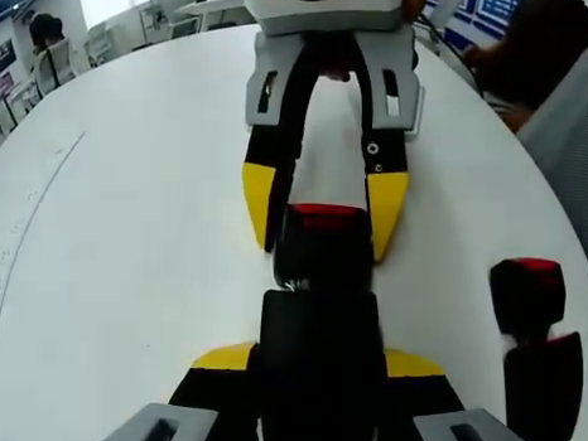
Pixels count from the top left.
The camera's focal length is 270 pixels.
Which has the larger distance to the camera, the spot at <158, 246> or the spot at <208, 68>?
Of the spot at <158, 246> and the spot at <208, 68>, the more remote from the camera is the spot at <208, 68>.
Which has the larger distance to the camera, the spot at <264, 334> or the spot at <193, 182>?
Of the spot at <264, 334> and the spot at <193, 182>, the more remote from the camera is the spot at <193, 182>.
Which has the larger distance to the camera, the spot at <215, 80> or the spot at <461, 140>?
Of the spot at <215, 80> and the spot at <461, 140>, the more remote from the camera is the spot at <215, 80>.
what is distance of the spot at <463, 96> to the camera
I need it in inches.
In camera coordinates, the spot at <463, 96> has a depth of 11.3 inches.
